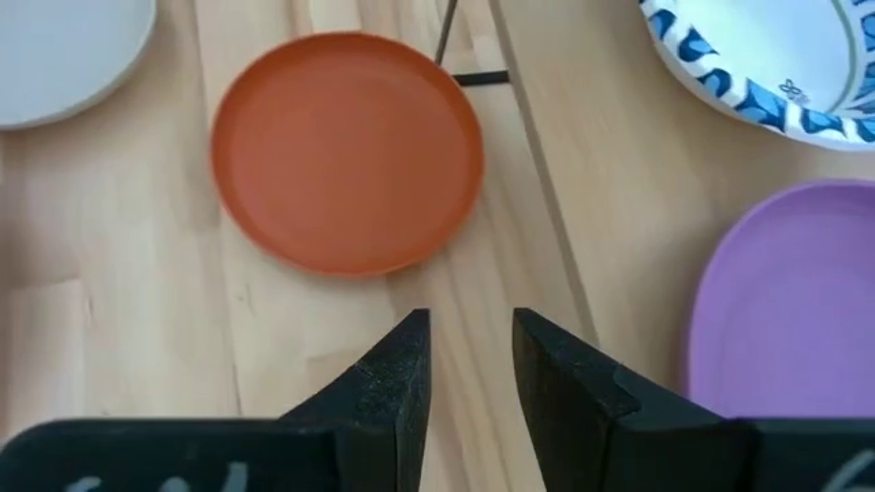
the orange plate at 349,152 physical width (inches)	7.8
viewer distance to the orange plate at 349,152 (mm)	347
